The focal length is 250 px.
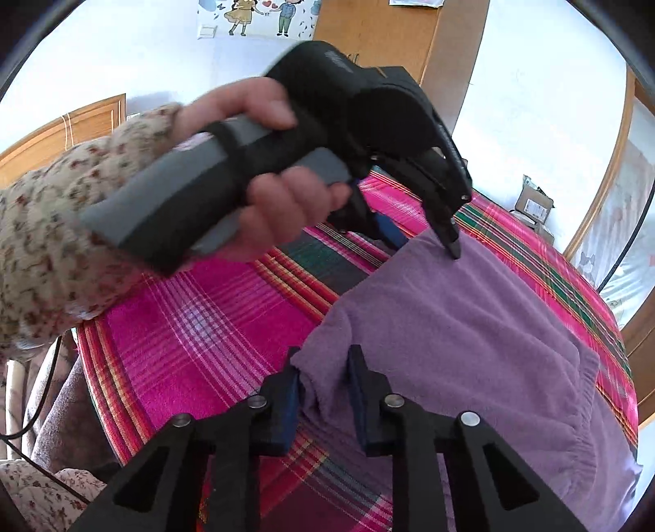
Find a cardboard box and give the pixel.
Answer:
[534,204]

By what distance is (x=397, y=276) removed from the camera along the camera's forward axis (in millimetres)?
161

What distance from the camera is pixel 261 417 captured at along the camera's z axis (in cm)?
6.9

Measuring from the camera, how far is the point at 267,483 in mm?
83

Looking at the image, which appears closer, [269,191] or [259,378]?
[269,191]

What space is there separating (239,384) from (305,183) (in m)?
0.100

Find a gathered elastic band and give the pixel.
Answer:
(585,393)

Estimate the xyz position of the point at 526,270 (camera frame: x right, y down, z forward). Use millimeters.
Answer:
(295, -25, 280)

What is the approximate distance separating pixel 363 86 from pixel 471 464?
0.144 metres

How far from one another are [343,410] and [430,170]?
14.3cm

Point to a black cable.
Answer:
(40, 408)

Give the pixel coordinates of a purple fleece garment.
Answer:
[470, 327]

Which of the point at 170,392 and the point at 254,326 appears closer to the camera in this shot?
the point at 170,392

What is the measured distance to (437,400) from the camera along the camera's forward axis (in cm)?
10.7

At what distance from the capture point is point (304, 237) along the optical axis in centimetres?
21.5

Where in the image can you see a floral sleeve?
(61,228)

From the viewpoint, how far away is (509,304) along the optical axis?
166mm

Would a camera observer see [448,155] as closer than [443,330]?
Yes

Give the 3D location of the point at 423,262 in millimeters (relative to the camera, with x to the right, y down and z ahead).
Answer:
(71, -18, 173)

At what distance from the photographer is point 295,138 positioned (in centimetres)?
9.7

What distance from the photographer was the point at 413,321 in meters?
0.135

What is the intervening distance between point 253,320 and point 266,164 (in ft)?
0.296
